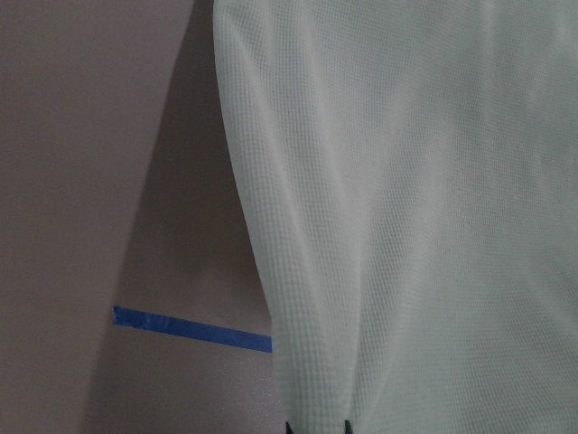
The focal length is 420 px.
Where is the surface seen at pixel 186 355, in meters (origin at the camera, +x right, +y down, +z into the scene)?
(-0.061, 0.080, 0.247)

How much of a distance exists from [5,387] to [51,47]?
18.3cm

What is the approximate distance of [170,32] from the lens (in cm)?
24.2

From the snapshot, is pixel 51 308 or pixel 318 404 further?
pixel 51 308

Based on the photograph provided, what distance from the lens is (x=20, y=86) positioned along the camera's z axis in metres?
0.222

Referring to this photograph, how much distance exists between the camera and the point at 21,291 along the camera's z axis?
0.224m

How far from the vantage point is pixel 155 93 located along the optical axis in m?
0.241

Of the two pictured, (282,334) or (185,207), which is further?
(185,207)

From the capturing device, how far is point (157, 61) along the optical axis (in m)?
0.240

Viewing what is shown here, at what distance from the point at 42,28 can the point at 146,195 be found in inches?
4.08

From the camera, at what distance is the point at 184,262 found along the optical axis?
0.814 ft

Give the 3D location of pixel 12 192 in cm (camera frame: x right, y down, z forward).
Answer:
(-14.8, -1.5, 22.3)

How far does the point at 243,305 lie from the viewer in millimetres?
259

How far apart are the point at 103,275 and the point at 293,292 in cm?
13.2

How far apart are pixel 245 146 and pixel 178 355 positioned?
0.137 m

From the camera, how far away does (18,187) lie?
22.4 centimetres

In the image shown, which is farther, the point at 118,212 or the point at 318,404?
the point at 118,212

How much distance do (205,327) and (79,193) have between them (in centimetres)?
10.5

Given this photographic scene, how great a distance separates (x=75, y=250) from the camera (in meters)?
0.232

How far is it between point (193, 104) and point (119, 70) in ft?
0.143

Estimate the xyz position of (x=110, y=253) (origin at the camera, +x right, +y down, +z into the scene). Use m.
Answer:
(-0.101, 0.019, 0.237)
